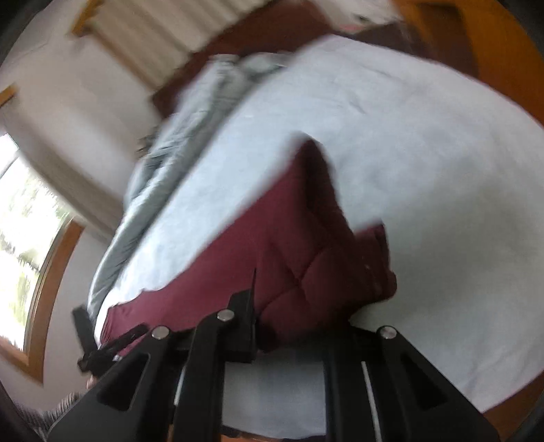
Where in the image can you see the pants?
[290, 245]

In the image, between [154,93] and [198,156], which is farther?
[154,93]

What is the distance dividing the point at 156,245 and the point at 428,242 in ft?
2.768

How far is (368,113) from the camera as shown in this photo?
1.165ft

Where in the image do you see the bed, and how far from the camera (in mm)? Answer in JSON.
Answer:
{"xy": [411, 134], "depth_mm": 259}

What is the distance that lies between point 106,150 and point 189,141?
1.359 meters

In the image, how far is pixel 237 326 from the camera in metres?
0.078

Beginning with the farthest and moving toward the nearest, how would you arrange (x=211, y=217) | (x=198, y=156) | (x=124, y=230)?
(x=198, y=156)
(x=124, y=230)
(x=211, y=217)

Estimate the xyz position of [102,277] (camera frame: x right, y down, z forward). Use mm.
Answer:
(-855, 282, 794)

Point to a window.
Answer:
(24, 238)

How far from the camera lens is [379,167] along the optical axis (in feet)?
0.897

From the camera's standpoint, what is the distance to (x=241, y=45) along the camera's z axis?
51.83 inches

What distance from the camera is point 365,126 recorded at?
339 mm

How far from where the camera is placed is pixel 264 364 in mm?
226

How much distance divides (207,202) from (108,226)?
1.289 meters

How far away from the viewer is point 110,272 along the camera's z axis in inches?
32.55

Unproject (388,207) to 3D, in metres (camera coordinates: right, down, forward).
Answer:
(0.143, -0.017, 0.234)

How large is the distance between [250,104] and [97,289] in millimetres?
1266

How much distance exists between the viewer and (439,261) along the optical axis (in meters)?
0.161

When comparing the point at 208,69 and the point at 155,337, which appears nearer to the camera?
the point at 155,337
